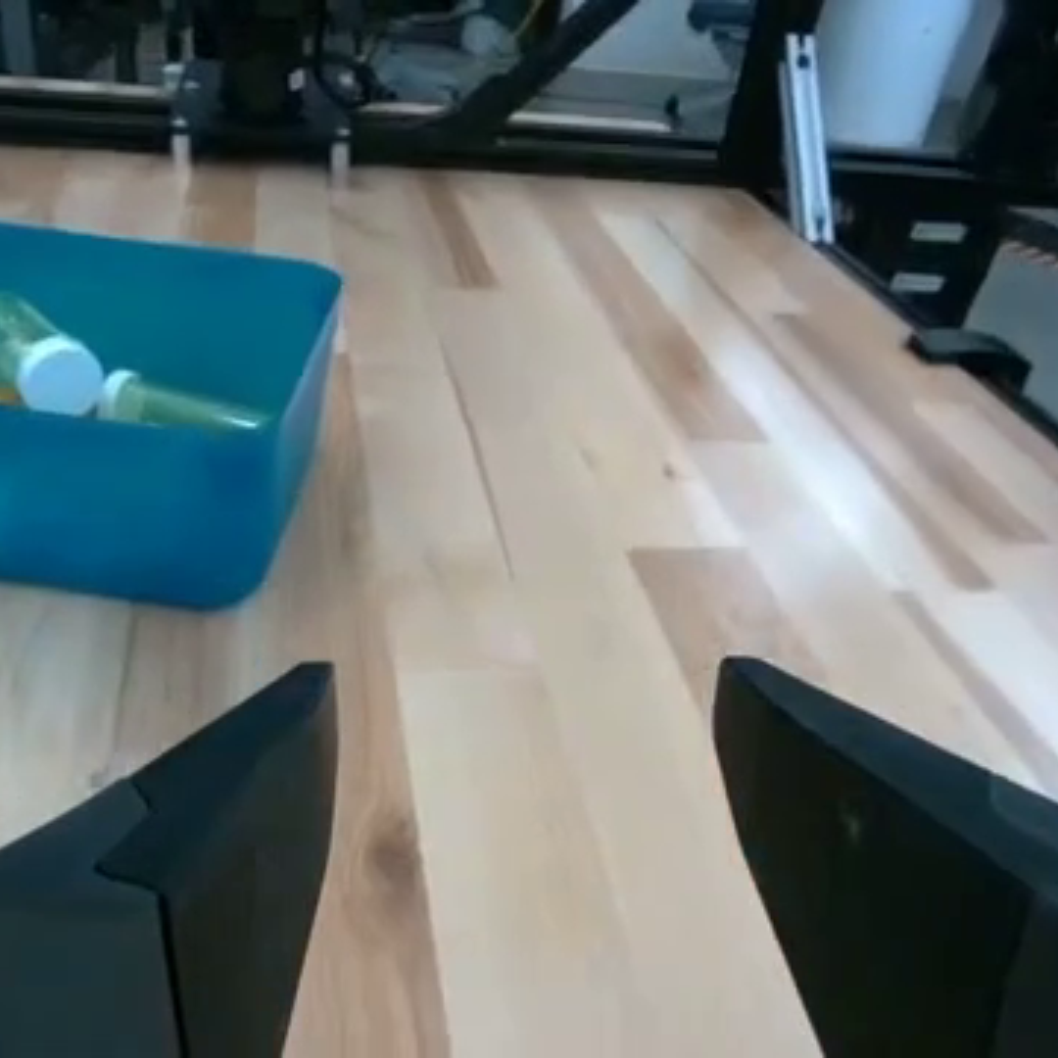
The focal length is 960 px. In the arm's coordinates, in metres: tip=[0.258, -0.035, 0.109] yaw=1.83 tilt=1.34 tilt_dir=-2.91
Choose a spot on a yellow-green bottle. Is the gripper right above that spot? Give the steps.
Yellow-green bottle: pixel (42, 357)
Where the gripper would land: below the picture
Offset right in the picture ≈ -0.135 m
Offset up in the picture ≈ 0.203 m
Picture right, in the arm's axes = (cos(yaw), sin(yaw)) = (cos(1.83), sin(1.83)) = (-0.256, 0.967)
Picture up, in the arm's axes = (-sin(yaw), cos(yaw)) = (-0.967, -0.256)
Move = offset right × picture right + offset up × picture up = -0.135 × (-0.256, 0.967) + 0.203 × (-0.967, -0.256) = (-0.162, -0.183) m
Goal = tip + move = (0.258, -0.035) + (-0.162, -0.183) = (0.096, -0.218) m
Length of the move = √((-0.162)² + (-0.183)²) = 0.244 m
Lined up (within 0.02 m)? 0.244 ≥ 0.02, so no
